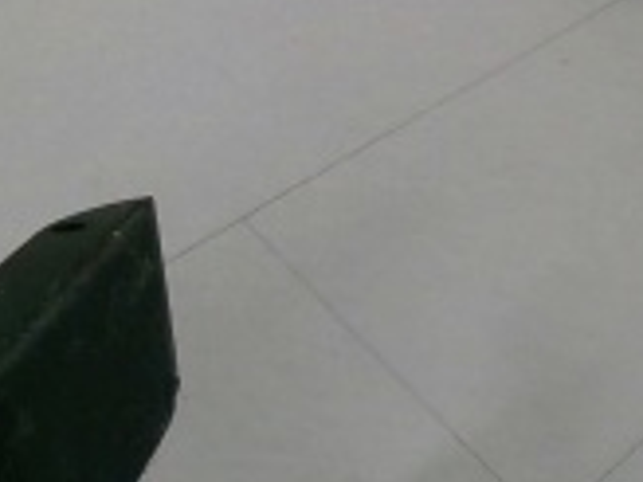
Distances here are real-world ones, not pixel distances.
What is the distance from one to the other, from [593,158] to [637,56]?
0.134 ft

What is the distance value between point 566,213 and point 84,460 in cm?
13.2

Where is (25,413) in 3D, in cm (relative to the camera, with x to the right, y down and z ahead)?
(-2.5, 1.5, 7.4)

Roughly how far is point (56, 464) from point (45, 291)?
1.6cm

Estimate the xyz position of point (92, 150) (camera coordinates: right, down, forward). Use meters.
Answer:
(-0.051, -0.020, 0.204)

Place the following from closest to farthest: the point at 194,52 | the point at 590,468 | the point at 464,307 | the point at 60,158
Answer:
the point at 590,468 → the point at 464,307 → the point at 60,158 → the point at 194,52

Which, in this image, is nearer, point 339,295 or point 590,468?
point 590,468

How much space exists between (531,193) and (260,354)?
7.1cm

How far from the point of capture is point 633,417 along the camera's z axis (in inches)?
6.04

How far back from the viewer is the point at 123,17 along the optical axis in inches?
9.22

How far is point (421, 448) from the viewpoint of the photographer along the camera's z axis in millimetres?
152

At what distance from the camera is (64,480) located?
0.260 feet

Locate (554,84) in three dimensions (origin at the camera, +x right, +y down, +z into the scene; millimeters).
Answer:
(59, -39, 213)

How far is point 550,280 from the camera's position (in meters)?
0.175

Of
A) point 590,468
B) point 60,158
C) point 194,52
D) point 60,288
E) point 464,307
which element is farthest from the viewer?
point 194,52

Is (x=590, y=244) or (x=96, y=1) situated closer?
(x=590, y=244)

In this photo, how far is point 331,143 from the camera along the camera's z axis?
0.666 ft

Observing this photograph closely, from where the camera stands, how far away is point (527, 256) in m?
0.179

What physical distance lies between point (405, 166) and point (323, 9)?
0.197 ft

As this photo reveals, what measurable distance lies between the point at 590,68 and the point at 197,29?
101 mm

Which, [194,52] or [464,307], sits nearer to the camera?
[464,307]

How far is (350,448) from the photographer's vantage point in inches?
6.00

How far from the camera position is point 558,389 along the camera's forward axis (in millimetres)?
158
